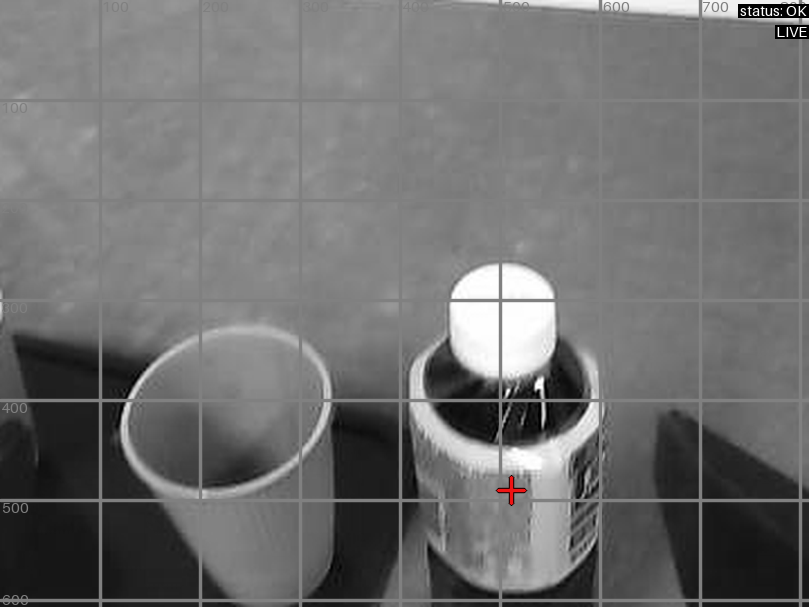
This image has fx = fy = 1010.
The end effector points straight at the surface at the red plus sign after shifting 5 cm to the right and 12 cm down.
